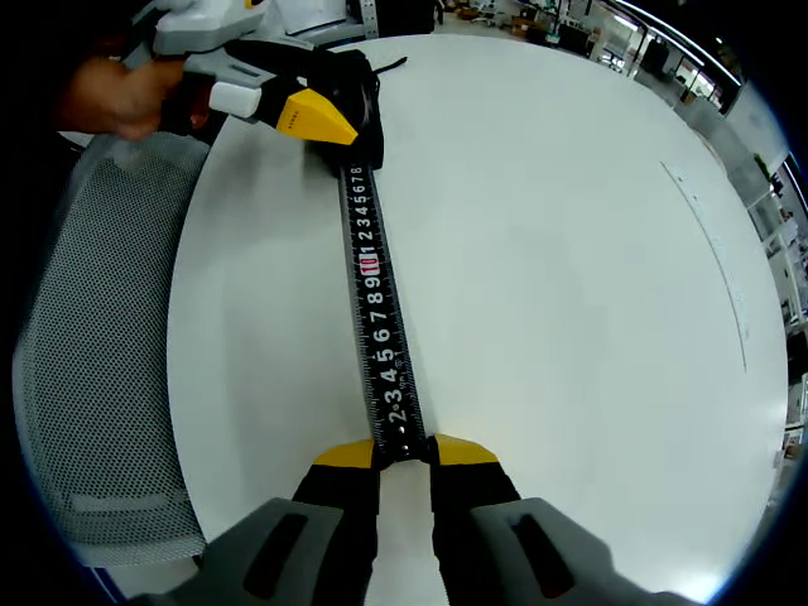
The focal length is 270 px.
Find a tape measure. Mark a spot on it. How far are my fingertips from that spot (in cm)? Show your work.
Where the fingertips would meet: at (415, 435), depth ≈ 12.5 cm
Tape measure: at (388, 379), depth ≈ 11.9 cm
Forward = object depth − fingertip depth = 11.9 − 12.5 = -0.6 cm
Right of the fingertips ≈ -1.3 cm
Down from the fingertips ≈ -3.2 cm
Total distance = √(forward² + right² + down²) = √((-0.6)² + (-1.3)² + (-3.2)²) = 3.5 cm
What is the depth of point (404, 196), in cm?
16.9
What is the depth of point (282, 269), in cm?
15.7
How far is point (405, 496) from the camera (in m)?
0.117
